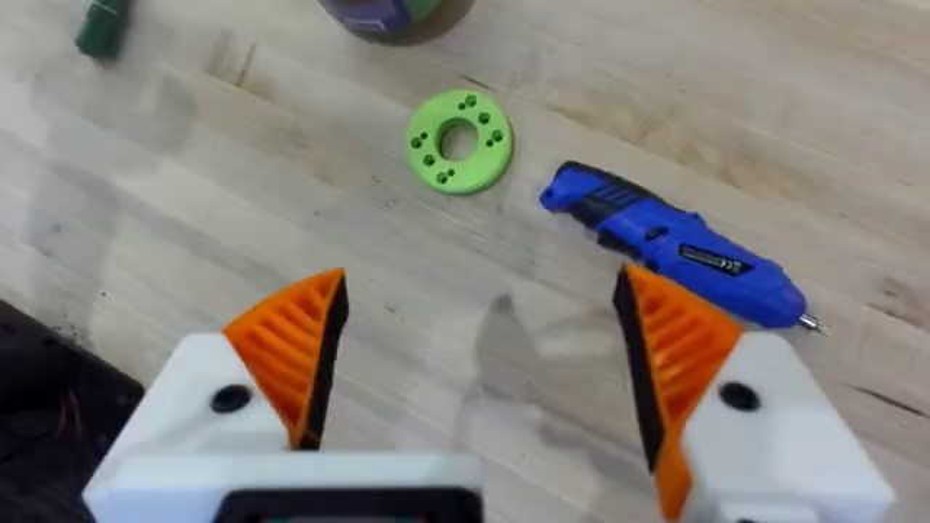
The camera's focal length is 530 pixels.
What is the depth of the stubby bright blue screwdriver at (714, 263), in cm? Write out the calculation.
Physical size ≈ 20.1 cm
Edge pixels: (554, 180), (807, 312)
Size in the image = √((807 − 554)² + (312 − 180)²) = 285 px
Distance from the camera = focal length × physical size / size in the image = 530 × 20.1 / 285 = 37.4 cm
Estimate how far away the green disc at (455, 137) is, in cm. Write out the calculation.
Physical size ≈ 9.1 cm
Edge pixels: (422, 104), (497, 179)
Size in the image = √((497 − 422)² + (179 − 104)²) = 106 px
Distance from the camera = focal length × physical size / size in the image = 530 × 9.1 / 106 = 45.5 cm
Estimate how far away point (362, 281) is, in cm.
46.7
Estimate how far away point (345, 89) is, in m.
0.485
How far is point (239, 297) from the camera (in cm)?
48.7
